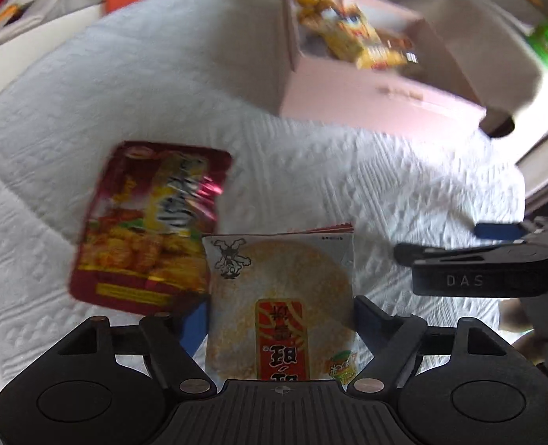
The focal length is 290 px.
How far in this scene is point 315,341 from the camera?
4.36 inches

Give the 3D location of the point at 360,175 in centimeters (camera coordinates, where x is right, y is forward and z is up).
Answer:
(6.8, 22.4, 3.8)

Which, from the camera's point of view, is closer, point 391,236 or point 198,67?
point 391,236

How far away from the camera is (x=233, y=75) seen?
246 millimetres

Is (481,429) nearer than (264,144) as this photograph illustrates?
Yes

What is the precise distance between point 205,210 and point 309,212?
7.1cm

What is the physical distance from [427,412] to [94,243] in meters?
0.19

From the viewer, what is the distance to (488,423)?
3.8 centimetres

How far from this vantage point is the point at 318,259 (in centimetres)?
12.3

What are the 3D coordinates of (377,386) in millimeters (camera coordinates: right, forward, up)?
(24, 59, -39)

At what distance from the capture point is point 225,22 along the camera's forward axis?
284mm

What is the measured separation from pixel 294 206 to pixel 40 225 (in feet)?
0.61

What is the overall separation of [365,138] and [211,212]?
148 millimetres

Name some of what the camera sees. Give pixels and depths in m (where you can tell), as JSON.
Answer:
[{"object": "rice cracker packet", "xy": [280, 304], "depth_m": 0.116}, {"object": "dark red snack bag", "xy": [150, 225]}, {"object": "white tablecloth", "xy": [320, 174], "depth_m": 0.216}]

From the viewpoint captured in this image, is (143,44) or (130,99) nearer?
(130,99)

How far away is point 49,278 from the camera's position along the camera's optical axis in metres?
0.15

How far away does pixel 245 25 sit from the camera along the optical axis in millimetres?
286

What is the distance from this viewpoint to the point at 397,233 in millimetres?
209
